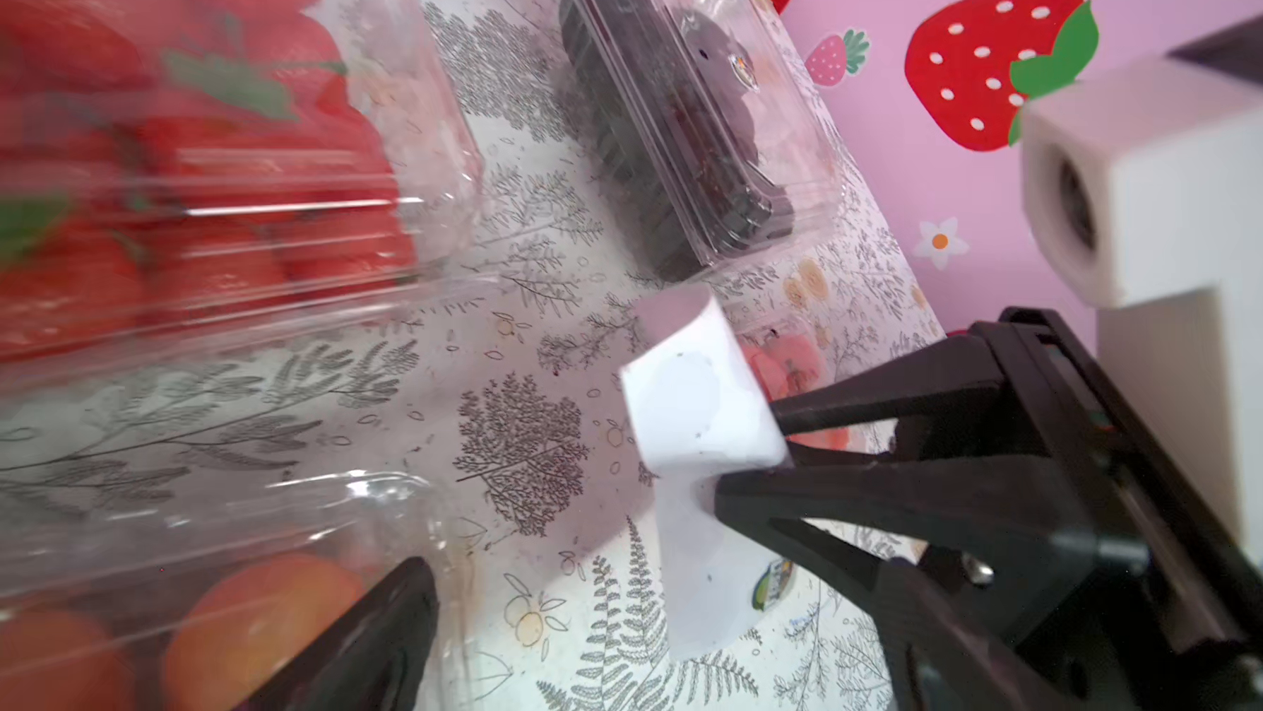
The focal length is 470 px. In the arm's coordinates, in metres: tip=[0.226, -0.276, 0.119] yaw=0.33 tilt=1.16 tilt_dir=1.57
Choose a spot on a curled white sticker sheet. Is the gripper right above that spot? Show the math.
Curled white sticker sheet: pixel (703, 423)
Going straight down, the gripper lands at: (479, 600)
Error right in the picture ≈ 0.009 m
Error up in the picture ≈ 0.031 m
Picture right, in the arm's axes = (cos(yaw), sin(yaw)) = (cos(0.33), sin(0.33)) = (0.946, 0.324)
Picture up, in the arm's axes = (-sin(yaw), cos(yaw)) = (-0.324, 0.946)
Move = error right * picture right + error up * picture up = 0.009 * (0.946, 0.324) + 0.031 * (-0.324, 0.946) = (-0.002, 0.032) m
New position = tip + move = (0.226, -0.276) + (-0.002, 0.032) = (0.224, -0.244) m
Length of the move = sqrt((-0.002)^2 + 0.032^2) = 0.032 m
Lined up (within 0.02 m)? 0.032 >= 0.02, so no
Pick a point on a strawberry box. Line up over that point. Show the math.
Strawberry box: pixel (242, 158)
Going straight down, the gripper lands at: (479, 600)
Error right in the picture ≈ -0.104 m
Error up in the picture ≈ 0.093 m
Picture right, in the arm's axes = (cos(yaw), sin(yaw)) = (cos(0.33), sin(0.33)) = (0.946, 0.324)
Picture up, in the arm's axes = (-sin(yaw), cos(yaw)) = (-0.324, 0.946)
Move = error right * picture right + error up * picture up = -0.104 * (0.946, 0.324) + 0.093 * (-0.324, 0.946) = (-0.129, 0.054) m
New position = tip + move = (0.226, -0.276) + (-0.129, 0.054) = (0.097, -0.222) m
Length of the move = sqrt((-0.129)^2 + 0.054^2) = 0.140 m
Lined up before moving (within 0.02 m)? 0.140 >= 0.02, so no
